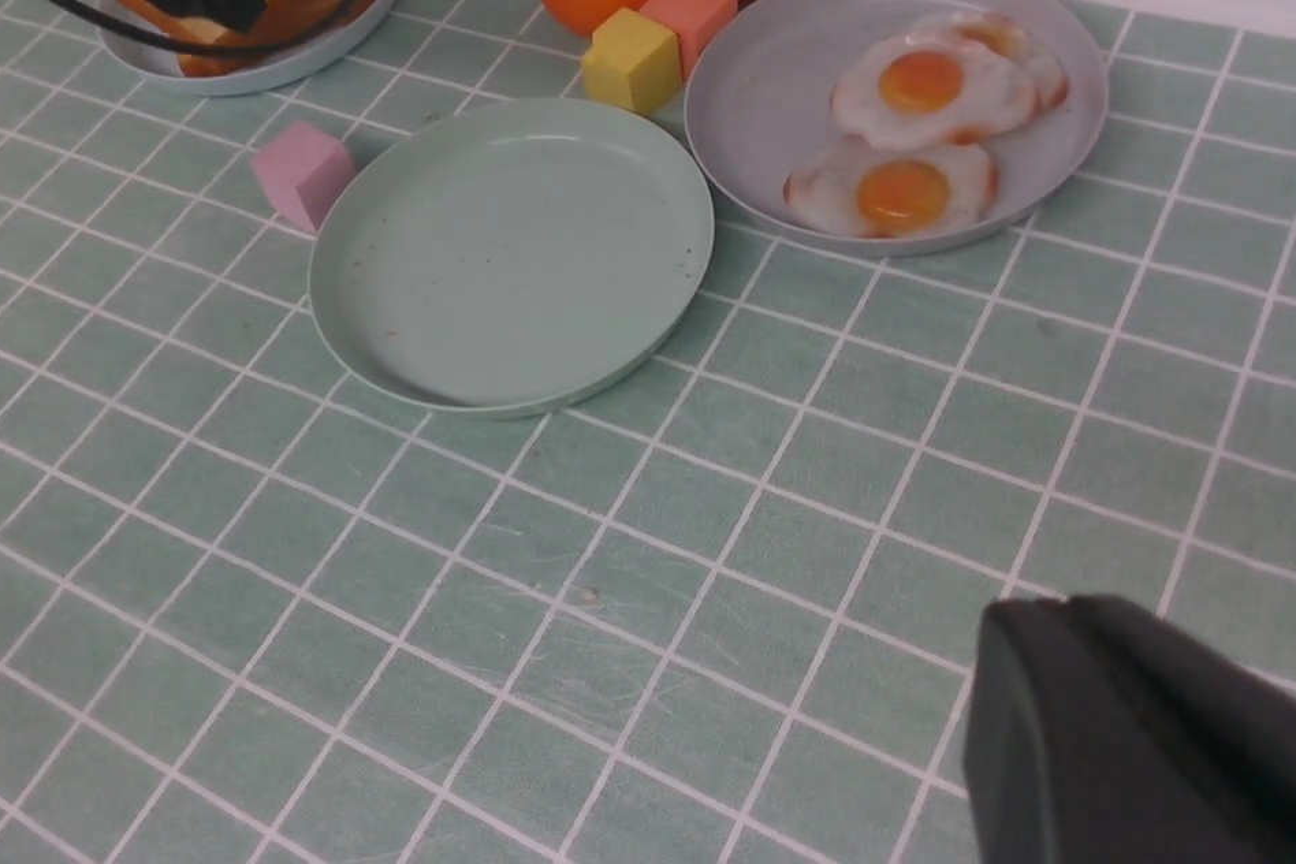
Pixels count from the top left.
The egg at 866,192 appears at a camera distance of 564 millimetres.
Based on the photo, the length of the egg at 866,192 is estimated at 93 millimetres.
